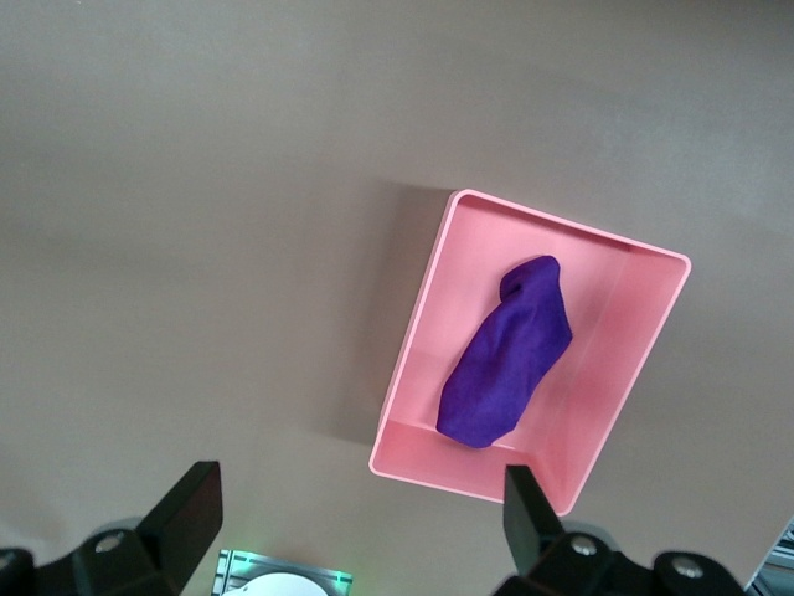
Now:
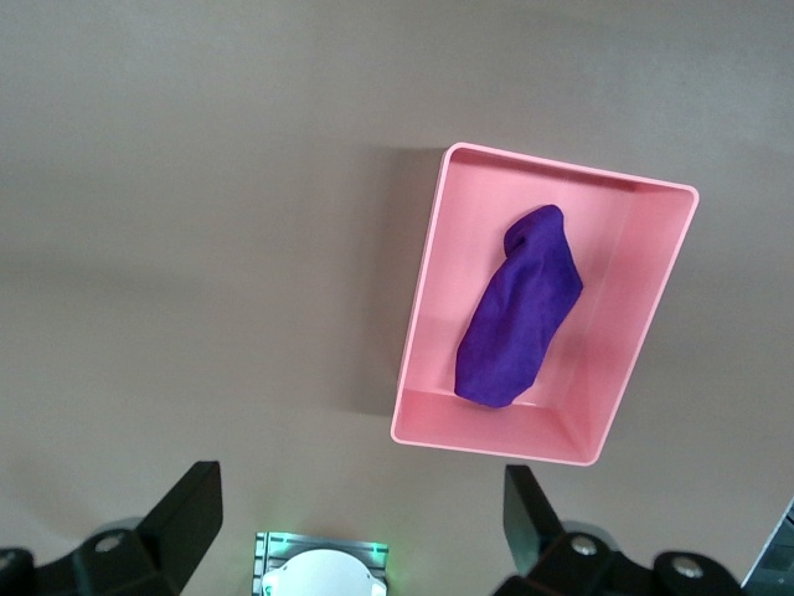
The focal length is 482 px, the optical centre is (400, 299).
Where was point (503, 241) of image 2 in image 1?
[499, 285]
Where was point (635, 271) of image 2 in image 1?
[624, 329]
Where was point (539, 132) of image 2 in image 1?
[544, 185]
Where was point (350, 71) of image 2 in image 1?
[369, 107]
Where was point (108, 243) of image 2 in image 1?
[111, 244]
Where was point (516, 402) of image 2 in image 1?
[496, 445]
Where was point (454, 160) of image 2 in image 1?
[460, 204]
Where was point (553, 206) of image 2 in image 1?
[551, 257]
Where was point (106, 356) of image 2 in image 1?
[93, 355]
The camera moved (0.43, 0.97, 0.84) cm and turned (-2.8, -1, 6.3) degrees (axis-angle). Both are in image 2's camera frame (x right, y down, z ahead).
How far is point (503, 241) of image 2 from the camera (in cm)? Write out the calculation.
Match in image 1: (499, 285)
Lens distortion: small
Without the rotation = (499, 285) rotated by (2.8, 1, -6.3) degrees = (505, 250)
Disparity in y = 250 - 241 = 9 px, too small to triangulate
Depth by eye ≈ 55.4 cm
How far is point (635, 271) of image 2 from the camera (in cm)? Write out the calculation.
Match in image 1: (624, 329)
Lens distortion: small
Without the rotation = (624, 329) rotated by (2.8, 1, -6.3) degrees = (635, 280)
Disparity in y = 280 - 271 = 9 px, too small to triangulate
Depth by eye ≈ 51.7 cm
